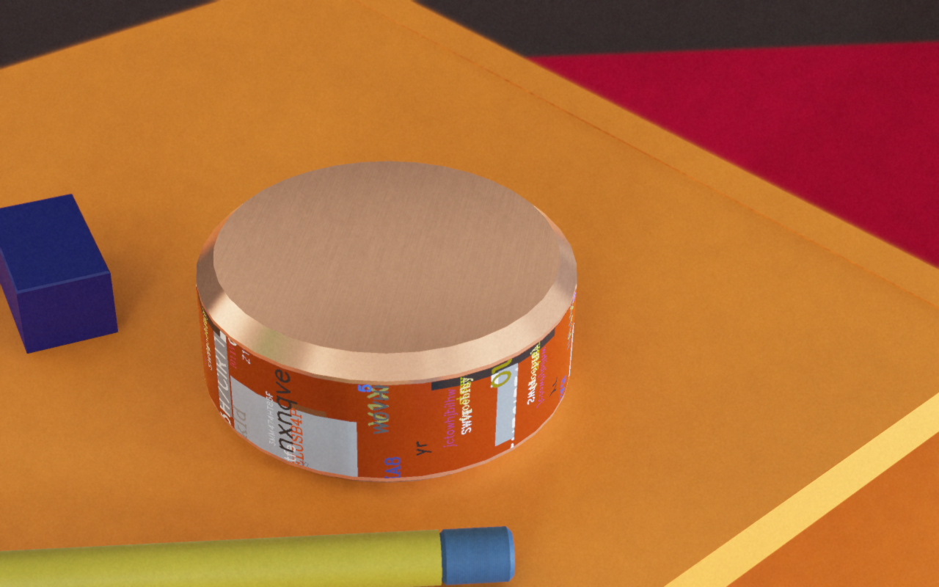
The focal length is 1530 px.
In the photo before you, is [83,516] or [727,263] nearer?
[83,516]

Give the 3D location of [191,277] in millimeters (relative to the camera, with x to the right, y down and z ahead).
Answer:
(-71, -4, 391)

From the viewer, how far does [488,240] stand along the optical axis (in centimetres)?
34.5

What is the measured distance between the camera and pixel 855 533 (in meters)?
0.442

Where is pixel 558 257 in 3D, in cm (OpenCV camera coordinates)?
(2.0, -0.8, 34.0)

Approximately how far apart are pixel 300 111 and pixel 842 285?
17.1cm

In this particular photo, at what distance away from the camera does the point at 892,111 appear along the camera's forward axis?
9.102ft

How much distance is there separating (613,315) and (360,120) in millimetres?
119

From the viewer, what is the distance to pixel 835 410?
1.163 ft

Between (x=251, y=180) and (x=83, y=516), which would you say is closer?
(x=83, y=516)

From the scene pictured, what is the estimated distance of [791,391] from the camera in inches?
14.17

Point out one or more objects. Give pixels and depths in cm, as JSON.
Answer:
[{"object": "block", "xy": [54, 274], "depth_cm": 35.9}]

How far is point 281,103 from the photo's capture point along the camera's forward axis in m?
0.469

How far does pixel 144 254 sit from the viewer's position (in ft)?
1.311

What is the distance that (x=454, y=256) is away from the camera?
34.0cm

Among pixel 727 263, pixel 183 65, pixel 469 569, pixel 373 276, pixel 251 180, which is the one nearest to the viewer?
pixel 469 569

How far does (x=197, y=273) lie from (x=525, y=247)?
7.3 centimetres

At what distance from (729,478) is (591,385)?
0.042m
